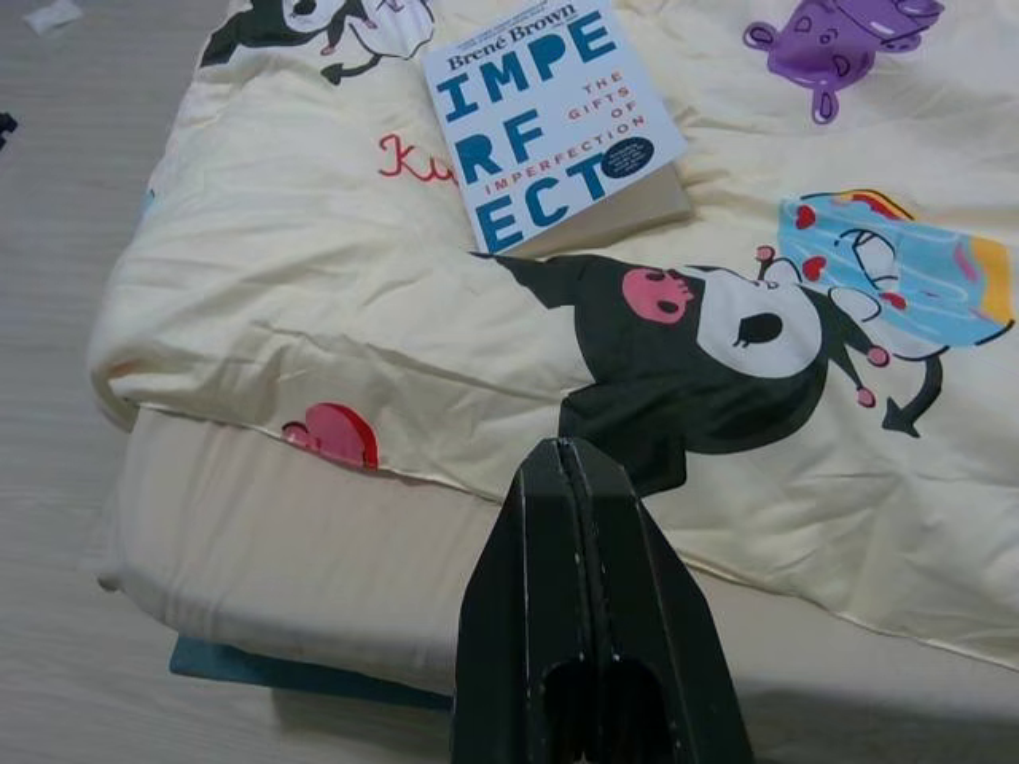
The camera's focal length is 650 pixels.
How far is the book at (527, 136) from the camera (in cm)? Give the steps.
Physical size ≈ 14.1 cm
Opposite edges: (452, 161), (657, 95)
Size in pixels = √((657 − 452)² + (161 − 95)²) = 215 px
Distance = focal length × physical size / size in pixels = 650 × 14.1 / 215 = 42.6 cm
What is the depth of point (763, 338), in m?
0.335
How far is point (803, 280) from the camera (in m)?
0.367
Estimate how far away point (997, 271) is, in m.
0.353
